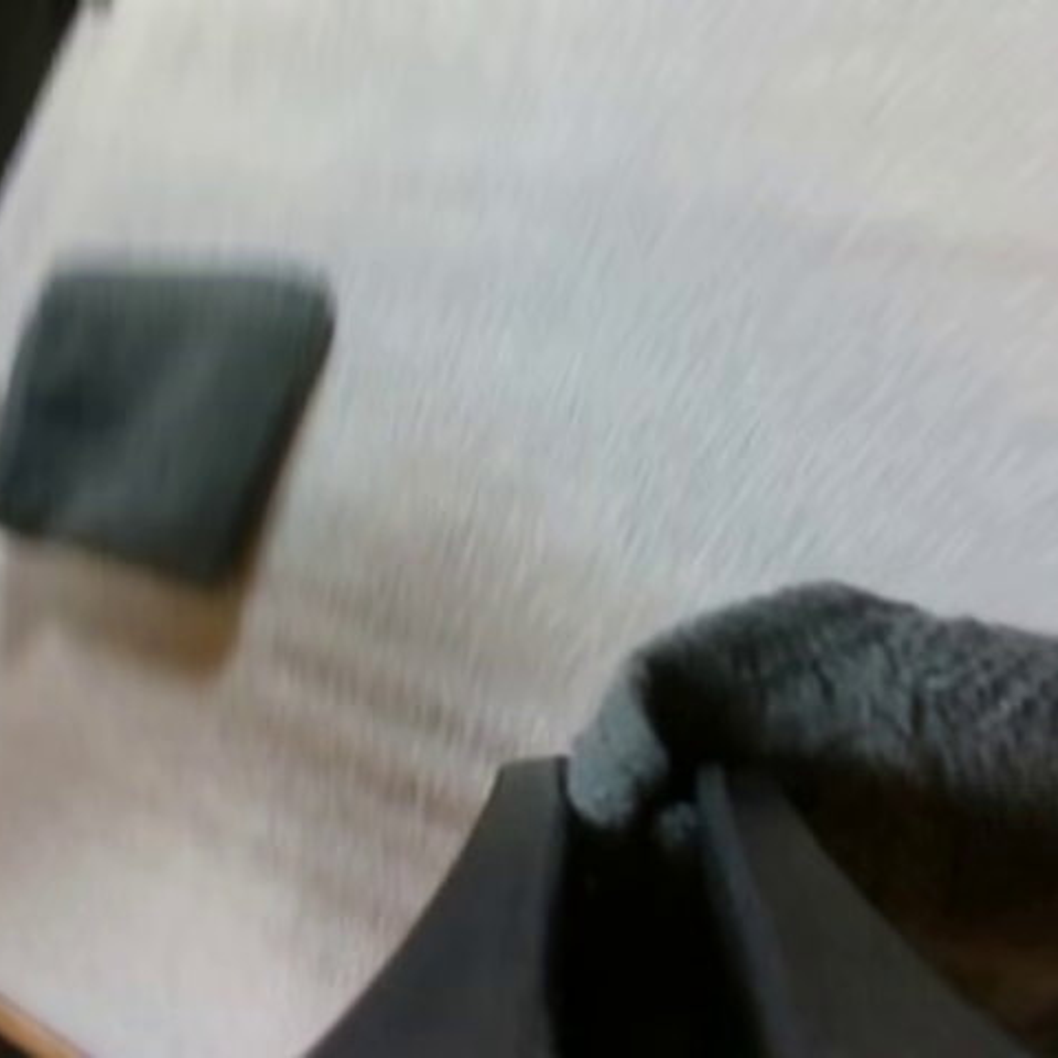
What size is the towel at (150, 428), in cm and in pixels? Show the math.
True size ≈ 12.9 cm
Endpoints: (114, 553), (195, 274)
Size in the image = √((195 - 114)² + (553 - 274)²) = 291 px
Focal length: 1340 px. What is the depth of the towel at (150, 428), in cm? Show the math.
Distance from the camera = focal length · true size / size in the image = 1340 · 12.9 / 291 = 59.4 cm
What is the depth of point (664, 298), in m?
0.52
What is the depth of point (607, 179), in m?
0.55
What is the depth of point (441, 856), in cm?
49.6
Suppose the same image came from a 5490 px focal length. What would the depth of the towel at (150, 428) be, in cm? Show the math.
Distance from the camera = focal length · true size / size in the image = 5490 · 12.9 / 291 = 243.4 cm
